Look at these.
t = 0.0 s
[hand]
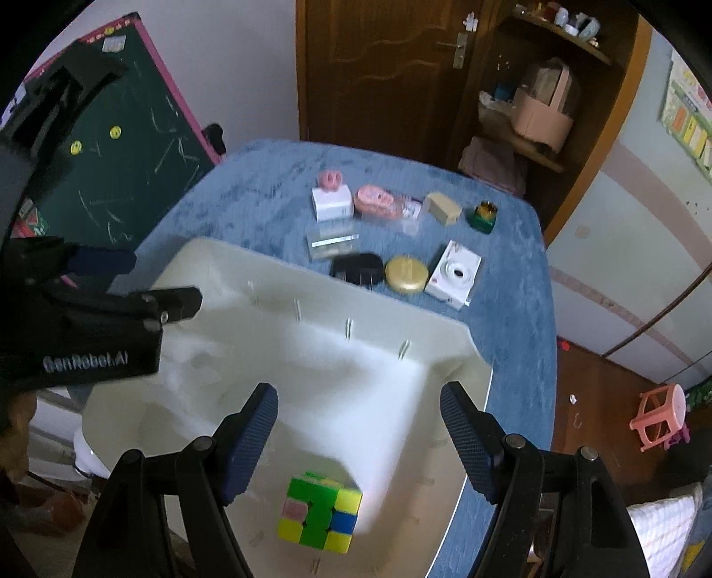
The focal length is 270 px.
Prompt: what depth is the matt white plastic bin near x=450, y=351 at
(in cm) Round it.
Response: Its depth is about 24 centimeters.

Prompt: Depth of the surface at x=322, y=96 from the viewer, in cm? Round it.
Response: The depth is 109 centimeters.

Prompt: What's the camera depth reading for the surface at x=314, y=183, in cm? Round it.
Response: Looks like 43 centimeters.

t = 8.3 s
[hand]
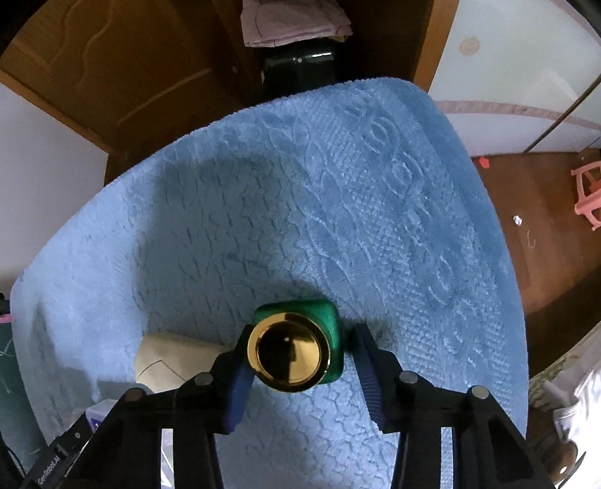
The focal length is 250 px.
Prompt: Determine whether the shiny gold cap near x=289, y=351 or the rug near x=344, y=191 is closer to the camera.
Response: the shiny gold cap

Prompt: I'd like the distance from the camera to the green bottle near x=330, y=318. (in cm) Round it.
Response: The camera is 10 centimeters from the green bottle near x=330, y=318.

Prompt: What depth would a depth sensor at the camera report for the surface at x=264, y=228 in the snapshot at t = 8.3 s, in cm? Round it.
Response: 13 centimeters from the camera.

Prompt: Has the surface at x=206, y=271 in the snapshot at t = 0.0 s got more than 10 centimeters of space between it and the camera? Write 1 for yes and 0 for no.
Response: 1

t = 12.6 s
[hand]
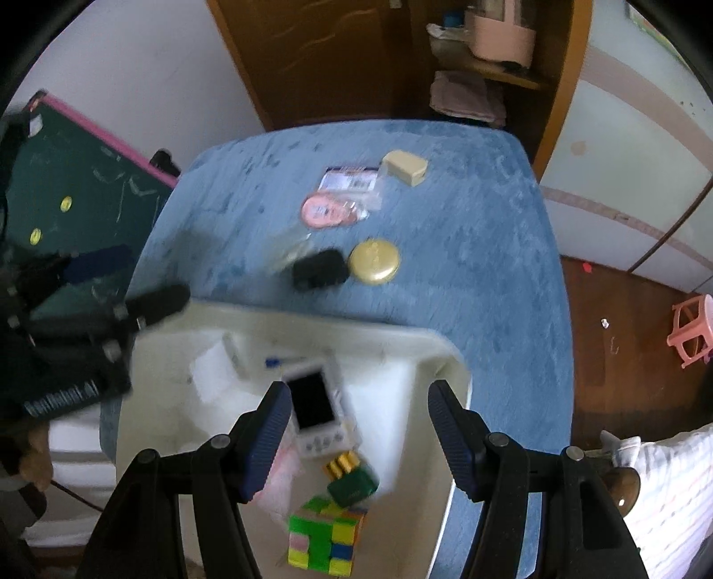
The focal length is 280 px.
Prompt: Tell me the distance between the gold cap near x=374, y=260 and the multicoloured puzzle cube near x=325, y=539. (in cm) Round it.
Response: I'd say 26 centimeters.

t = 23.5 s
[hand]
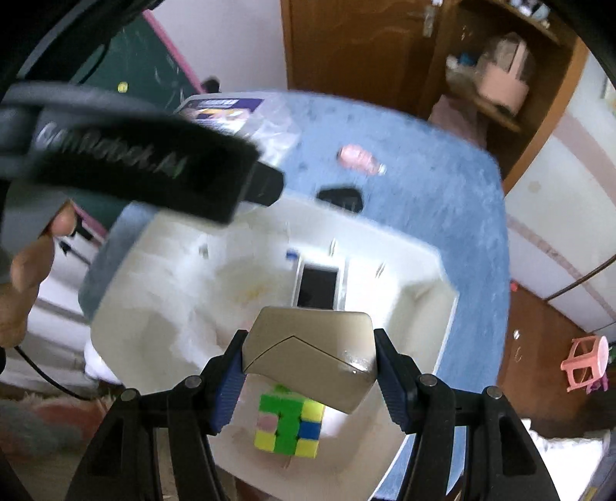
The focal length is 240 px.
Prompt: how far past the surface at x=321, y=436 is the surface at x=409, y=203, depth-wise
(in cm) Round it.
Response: The surface at x=409, y=203 is farther by 11 centimeters.

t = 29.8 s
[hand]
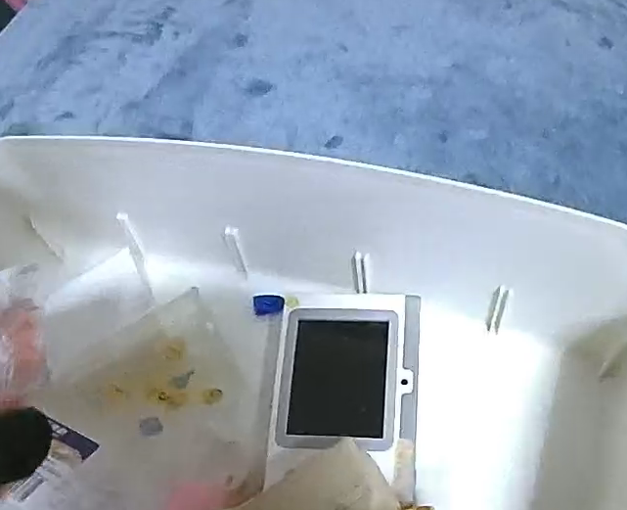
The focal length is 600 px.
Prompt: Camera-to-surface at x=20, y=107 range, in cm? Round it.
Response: Close to 41 centimeters.

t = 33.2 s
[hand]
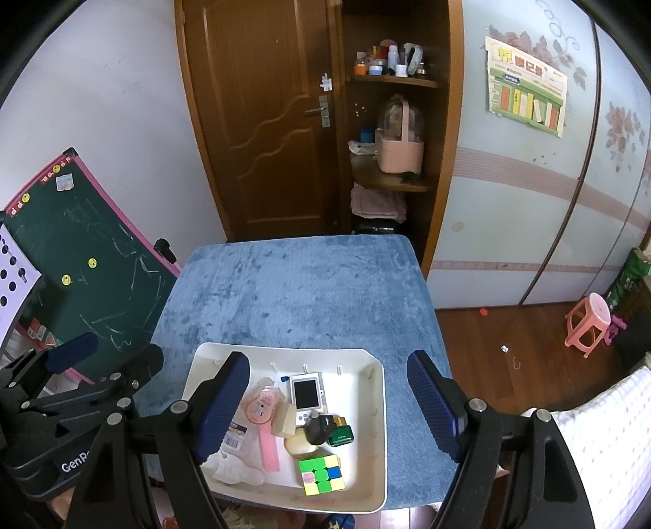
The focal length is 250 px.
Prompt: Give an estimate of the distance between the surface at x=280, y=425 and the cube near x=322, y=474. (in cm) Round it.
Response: Estimated: 10 centimeters.

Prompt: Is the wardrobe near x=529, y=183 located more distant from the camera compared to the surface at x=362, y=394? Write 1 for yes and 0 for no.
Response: 1

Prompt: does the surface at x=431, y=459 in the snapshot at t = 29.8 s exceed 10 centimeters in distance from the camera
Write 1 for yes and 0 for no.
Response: 1

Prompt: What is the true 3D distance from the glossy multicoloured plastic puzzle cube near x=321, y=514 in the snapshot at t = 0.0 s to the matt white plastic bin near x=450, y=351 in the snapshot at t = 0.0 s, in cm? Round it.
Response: Roughly 18 centimeters in a straight line.

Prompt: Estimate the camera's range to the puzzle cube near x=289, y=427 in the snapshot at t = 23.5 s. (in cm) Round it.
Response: Around 17 centimeters.

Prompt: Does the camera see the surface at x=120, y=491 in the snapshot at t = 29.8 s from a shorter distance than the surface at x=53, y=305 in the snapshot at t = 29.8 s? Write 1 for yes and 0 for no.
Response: 1

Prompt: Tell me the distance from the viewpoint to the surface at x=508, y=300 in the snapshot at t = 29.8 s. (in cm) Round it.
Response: Close to 23 centimeters.

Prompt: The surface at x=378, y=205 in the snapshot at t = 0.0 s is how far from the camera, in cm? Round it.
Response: Depth: 34 centimeters.

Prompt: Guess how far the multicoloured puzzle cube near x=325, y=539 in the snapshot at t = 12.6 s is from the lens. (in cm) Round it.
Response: About 16 centimeters.

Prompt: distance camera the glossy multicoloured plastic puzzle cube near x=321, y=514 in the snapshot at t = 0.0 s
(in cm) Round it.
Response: 16 centimeters from the camera.

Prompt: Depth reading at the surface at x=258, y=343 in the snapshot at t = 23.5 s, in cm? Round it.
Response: The depth is 10 centimeters.

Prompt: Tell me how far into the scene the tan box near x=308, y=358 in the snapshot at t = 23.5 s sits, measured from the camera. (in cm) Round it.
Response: Roughly 10 centimeters from the viewpoint.

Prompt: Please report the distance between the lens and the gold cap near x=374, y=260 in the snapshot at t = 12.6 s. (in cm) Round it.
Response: 28 centimeters.

